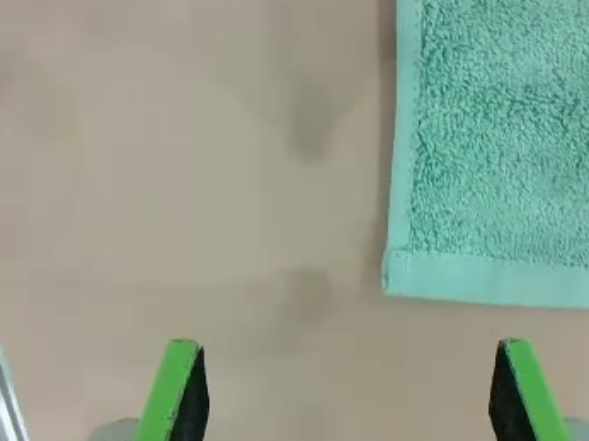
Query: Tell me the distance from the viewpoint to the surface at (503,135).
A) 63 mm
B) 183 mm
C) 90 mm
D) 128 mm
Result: B
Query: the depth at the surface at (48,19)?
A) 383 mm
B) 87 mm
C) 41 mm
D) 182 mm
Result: D
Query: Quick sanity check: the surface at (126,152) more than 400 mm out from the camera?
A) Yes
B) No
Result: B
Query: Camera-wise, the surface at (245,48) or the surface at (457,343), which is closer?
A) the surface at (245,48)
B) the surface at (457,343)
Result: A
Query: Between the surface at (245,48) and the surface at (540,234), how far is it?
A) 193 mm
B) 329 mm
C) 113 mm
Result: C
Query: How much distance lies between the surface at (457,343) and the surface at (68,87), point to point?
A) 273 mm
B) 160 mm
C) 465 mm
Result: B
